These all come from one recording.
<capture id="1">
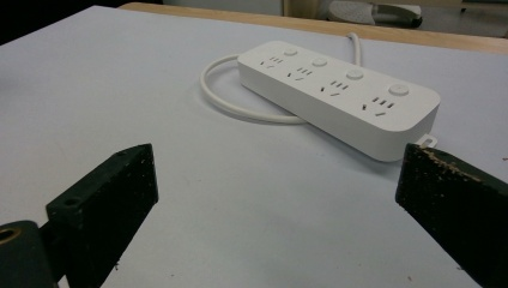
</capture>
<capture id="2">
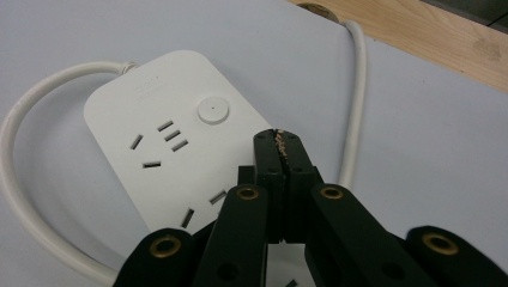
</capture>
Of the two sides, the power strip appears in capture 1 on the right.
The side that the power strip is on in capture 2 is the left.
